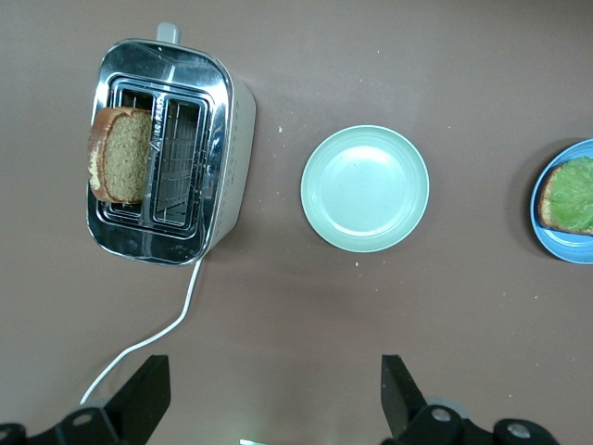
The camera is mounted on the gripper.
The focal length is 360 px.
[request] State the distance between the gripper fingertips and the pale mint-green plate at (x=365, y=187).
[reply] 0.442 metres
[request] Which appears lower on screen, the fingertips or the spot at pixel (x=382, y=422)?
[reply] the spot at pixel (x=382, y=422)
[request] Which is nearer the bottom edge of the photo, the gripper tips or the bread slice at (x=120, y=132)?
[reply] the gripper tips
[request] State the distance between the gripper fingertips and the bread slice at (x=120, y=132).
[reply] 0.314 metres
